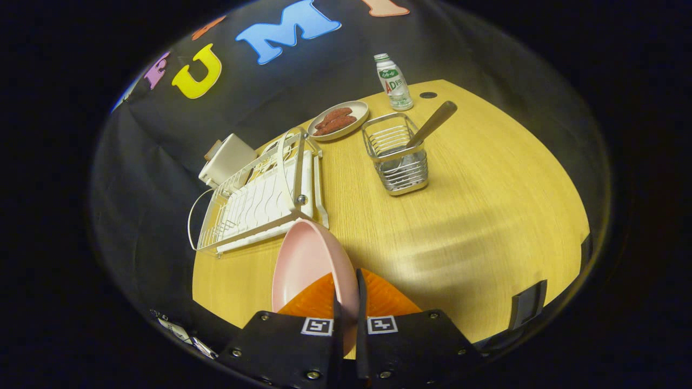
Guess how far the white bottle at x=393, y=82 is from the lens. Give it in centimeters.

Around 32.7cm

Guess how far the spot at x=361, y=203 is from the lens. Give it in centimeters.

Around 29.7cm

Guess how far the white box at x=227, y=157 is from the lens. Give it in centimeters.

Around 48.9cm

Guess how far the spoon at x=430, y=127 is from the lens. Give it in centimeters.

Around 15.3cm

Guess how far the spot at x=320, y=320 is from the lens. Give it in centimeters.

Around 6.5cm

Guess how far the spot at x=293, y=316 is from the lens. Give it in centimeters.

Around 6.5cm

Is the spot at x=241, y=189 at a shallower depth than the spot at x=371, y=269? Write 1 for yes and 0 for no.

0

